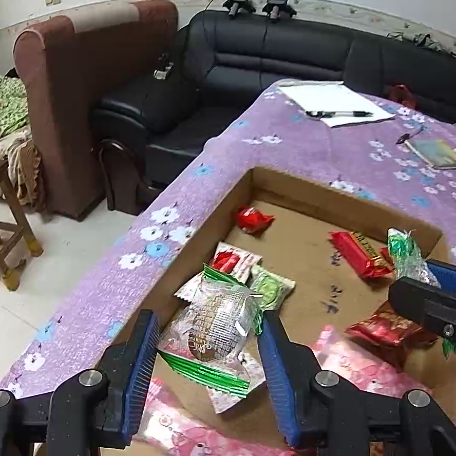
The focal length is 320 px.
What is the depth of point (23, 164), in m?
1.220
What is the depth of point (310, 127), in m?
0.456
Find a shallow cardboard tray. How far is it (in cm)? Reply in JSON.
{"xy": [251, 183], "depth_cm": 30.5}
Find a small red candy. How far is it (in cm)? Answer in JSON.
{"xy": [251, 221], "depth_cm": 26.9}
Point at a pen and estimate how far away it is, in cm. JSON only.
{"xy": [339, 114], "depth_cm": 49.9}
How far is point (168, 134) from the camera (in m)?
1.211
